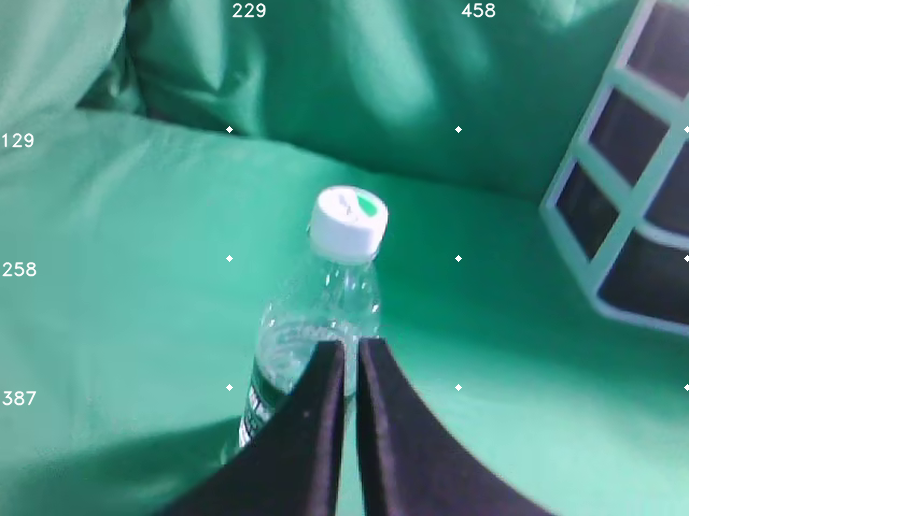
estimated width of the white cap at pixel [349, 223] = 3.2 cm
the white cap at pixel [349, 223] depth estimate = 21.8 cm
